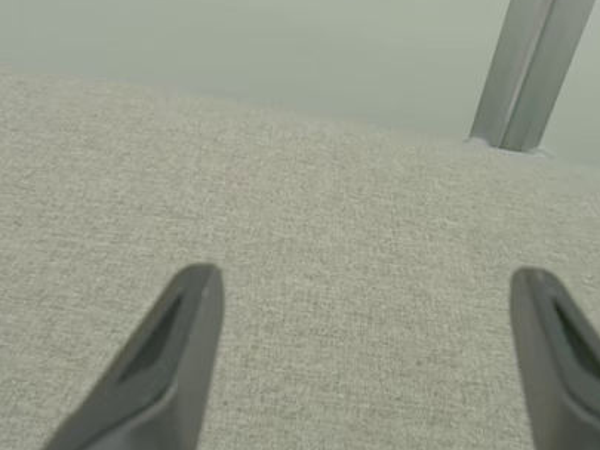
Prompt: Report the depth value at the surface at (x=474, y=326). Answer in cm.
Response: Somewhere near 27.1cm.

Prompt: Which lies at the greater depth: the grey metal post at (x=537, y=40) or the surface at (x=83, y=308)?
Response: The more distant is the grey metal post at (x=537, y=40).

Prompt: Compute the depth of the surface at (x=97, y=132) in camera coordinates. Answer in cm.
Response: Its depth is about 36.9cm.

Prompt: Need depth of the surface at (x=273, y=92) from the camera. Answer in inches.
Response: Somewhere near 29.1in.

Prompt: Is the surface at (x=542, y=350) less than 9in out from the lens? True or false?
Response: true

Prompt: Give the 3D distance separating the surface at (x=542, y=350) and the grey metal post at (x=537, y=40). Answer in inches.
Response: About 26.3in.

